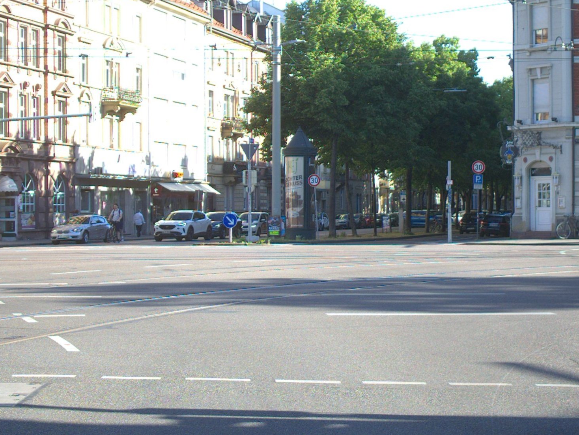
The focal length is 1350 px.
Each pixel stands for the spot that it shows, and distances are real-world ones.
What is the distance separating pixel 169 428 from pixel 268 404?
119cm

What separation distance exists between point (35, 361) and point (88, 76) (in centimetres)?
6627

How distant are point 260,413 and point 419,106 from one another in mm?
60529

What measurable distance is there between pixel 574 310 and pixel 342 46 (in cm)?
5105

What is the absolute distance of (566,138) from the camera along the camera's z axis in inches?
2287

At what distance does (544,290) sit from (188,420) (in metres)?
13.4

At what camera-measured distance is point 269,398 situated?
32.9 ft

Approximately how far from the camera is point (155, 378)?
431 inches

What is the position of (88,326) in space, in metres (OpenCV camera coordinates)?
(-2.25, 1.21, 15.05)

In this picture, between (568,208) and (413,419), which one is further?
(568,208)

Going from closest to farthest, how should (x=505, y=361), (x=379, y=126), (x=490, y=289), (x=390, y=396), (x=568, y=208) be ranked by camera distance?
1. (x=390, y=396)
2. (x=505, y=361)
3. (x=490, y=289)
4. (x=568, y=208)
5. (x=379, y=126)

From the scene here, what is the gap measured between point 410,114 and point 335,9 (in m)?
6.67

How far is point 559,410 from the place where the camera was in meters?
9.70

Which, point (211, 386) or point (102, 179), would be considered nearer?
point (211, 386)

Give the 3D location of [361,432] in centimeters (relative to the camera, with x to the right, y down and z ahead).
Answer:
(47, 138, 876)

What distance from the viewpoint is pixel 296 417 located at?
363 inches

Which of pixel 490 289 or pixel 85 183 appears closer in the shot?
pixel 490 289

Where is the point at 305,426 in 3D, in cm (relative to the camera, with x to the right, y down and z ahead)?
(11, 136, 889)

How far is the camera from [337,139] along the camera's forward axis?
73227mm

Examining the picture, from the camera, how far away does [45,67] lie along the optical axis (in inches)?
2824

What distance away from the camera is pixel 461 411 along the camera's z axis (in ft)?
31.6

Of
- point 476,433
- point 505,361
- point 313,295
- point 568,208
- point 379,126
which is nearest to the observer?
point 476,433

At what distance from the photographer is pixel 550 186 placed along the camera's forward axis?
195 feet
